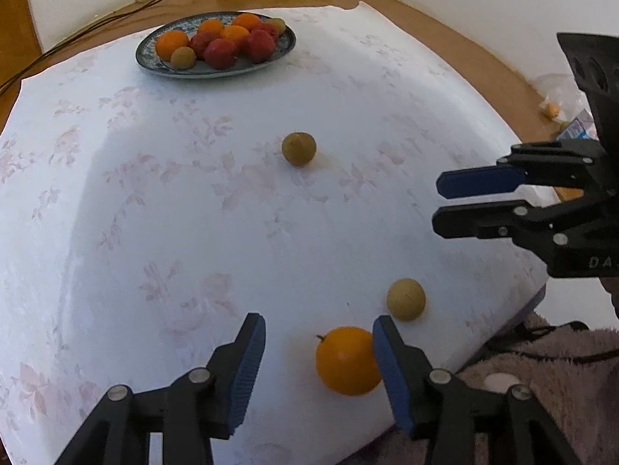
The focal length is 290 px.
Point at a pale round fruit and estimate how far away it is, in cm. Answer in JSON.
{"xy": [404, 300], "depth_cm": 15.0}
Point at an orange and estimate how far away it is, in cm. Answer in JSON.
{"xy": [345, 359], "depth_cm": 11.9}
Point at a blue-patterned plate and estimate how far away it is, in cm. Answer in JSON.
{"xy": [146, 57], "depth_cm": 20.7}
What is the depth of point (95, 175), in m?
0.159
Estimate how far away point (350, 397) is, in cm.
13.9
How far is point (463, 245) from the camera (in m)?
0.198
